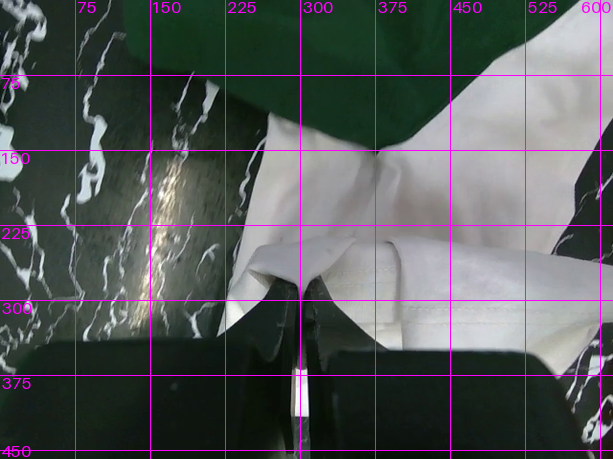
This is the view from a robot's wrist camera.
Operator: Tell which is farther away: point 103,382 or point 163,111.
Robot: point 163,111
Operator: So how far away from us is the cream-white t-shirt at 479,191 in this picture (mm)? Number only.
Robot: 239
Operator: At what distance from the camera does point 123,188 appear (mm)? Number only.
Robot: 229
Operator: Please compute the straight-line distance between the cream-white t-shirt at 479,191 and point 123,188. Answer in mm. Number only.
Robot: 225
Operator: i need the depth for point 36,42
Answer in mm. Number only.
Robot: 208
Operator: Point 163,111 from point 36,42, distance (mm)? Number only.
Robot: 76
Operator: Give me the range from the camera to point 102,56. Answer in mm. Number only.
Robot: 213
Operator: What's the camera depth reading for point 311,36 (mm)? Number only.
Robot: 205
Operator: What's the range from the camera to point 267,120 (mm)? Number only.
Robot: 229
